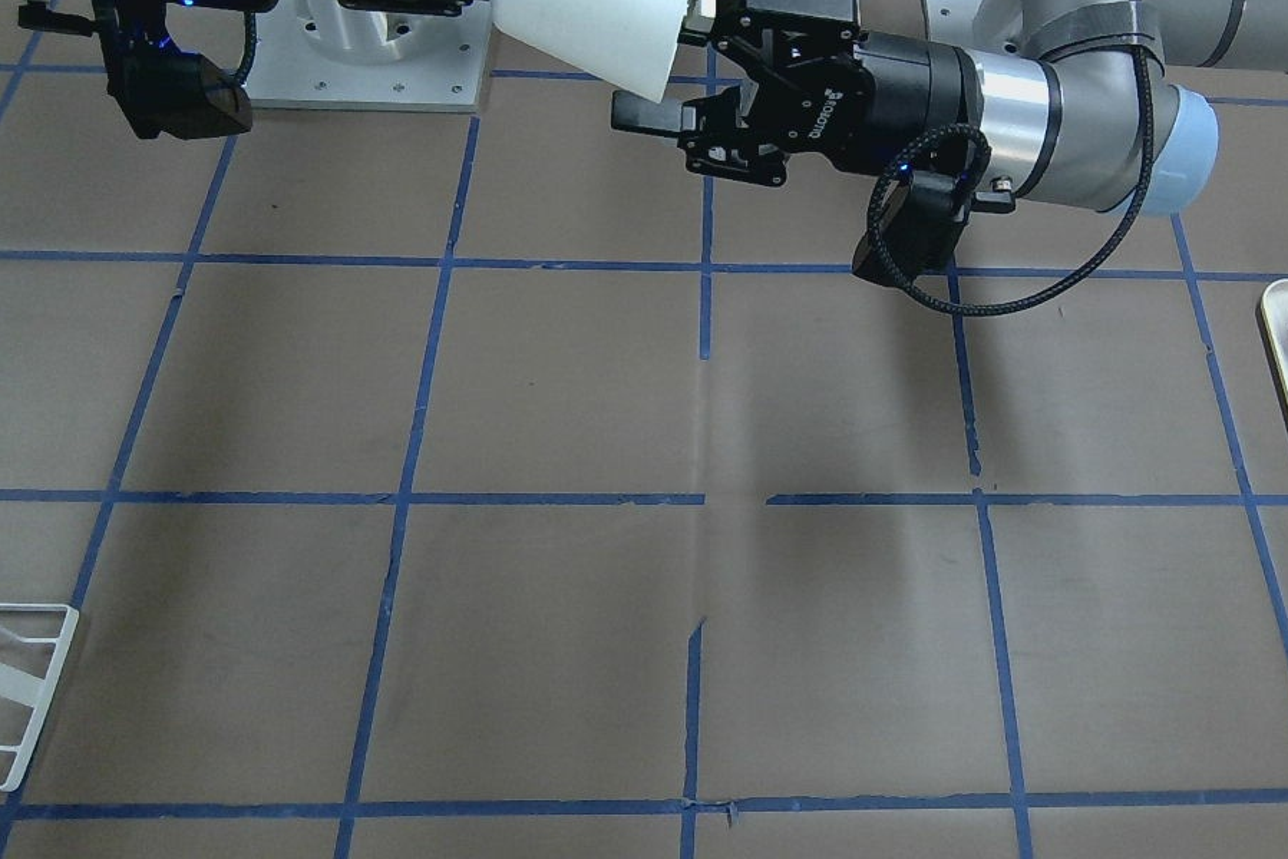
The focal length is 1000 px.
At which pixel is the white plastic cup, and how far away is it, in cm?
(614, 2), 43.9 cm
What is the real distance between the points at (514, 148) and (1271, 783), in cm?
88.7
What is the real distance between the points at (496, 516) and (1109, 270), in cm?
62.9
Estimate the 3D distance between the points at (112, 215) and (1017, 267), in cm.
88.3
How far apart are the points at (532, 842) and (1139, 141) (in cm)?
62.1
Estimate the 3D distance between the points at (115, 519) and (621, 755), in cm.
46.3
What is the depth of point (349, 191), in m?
0.99
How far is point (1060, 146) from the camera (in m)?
0.53
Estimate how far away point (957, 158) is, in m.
0.53
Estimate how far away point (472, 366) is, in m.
0.91
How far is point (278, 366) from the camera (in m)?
0.90
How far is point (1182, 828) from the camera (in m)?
0.74
